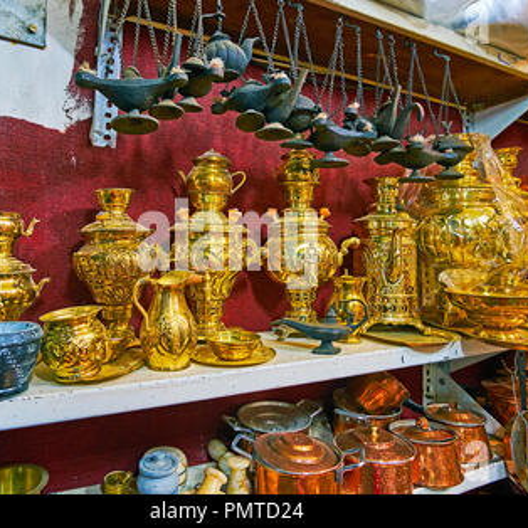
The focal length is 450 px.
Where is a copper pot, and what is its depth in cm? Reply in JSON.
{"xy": [295, 463], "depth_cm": 88.5}
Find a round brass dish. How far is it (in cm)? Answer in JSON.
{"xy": [106, 369], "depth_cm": 84.8}
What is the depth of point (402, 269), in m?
1.15
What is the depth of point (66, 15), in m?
1.06
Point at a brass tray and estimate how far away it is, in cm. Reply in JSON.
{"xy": [527, 337], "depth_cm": 109.6}
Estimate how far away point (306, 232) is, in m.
1.12
